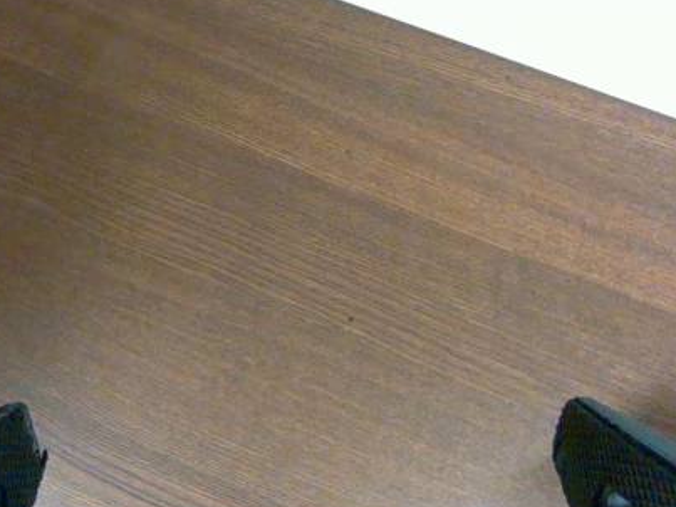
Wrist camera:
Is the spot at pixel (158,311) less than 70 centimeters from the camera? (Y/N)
Y
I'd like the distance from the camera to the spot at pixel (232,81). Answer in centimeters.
Close to 43.3 centimeters.
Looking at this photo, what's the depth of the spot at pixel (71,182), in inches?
Maybe 16.4 inches.
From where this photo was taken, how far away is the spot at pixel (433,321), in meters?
Its depth is about 0.410 meters.
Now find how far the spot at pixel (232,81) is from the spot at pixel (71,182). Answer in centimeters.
About 15.1 centimeters apart.
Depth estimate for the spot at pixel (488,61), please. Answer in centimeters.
The camera is 44.4 centimeters from the spot at pixel (488,61).
